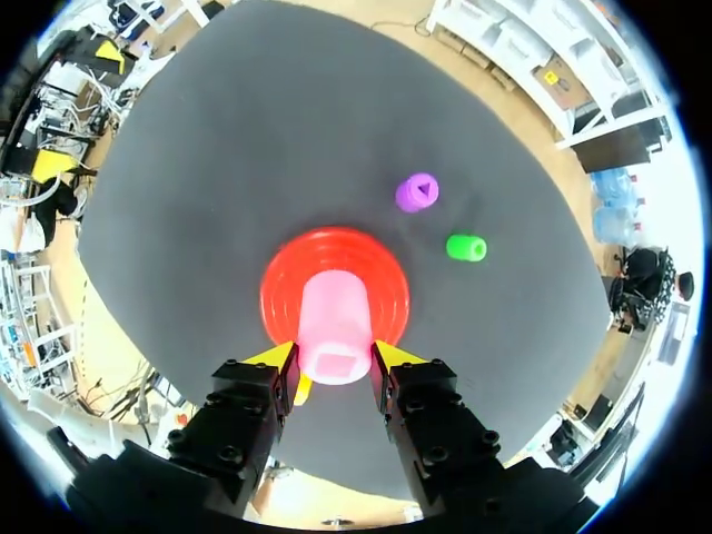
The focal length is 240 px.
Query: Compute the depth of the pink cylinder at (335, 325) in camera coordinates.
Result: About 10.1 centimeters
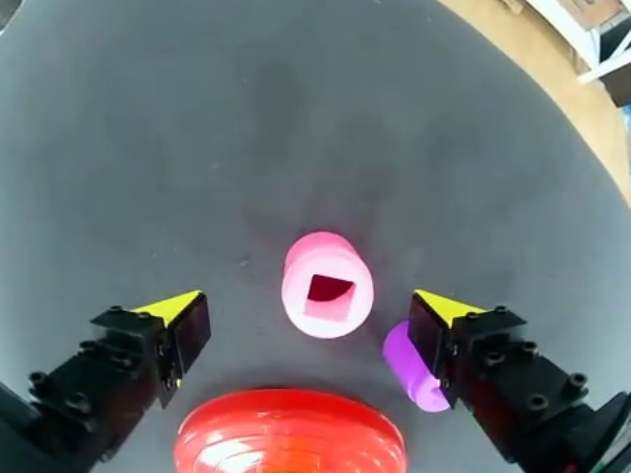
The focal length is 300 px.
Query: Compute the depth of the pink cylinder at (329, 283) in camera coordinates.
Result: About 11.0 centimeters
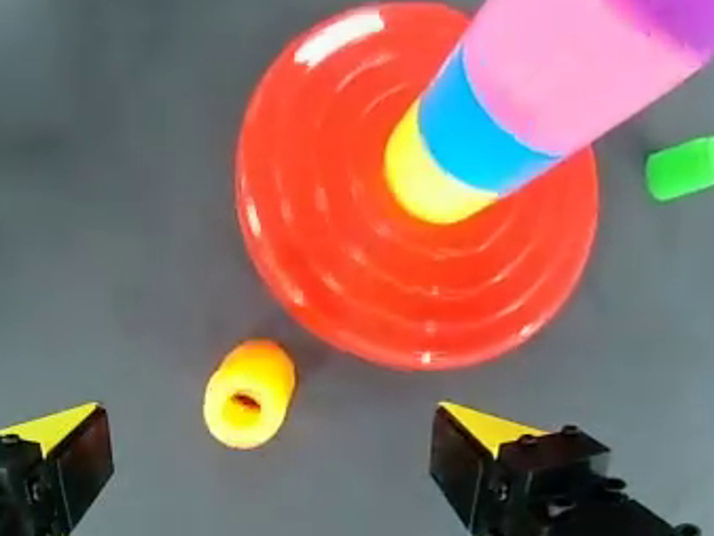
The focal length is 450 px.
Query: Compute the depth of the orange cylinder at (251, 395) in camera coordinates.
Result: About 13.9 centimeters
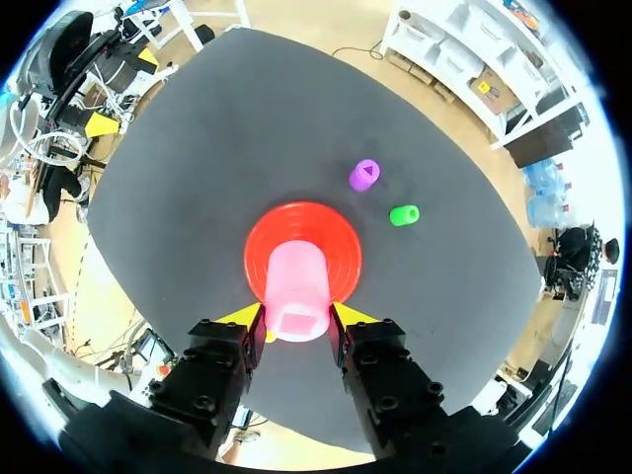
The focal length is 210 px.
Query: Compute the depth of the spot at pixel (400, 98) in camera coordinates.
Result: About 31.2 centimeters
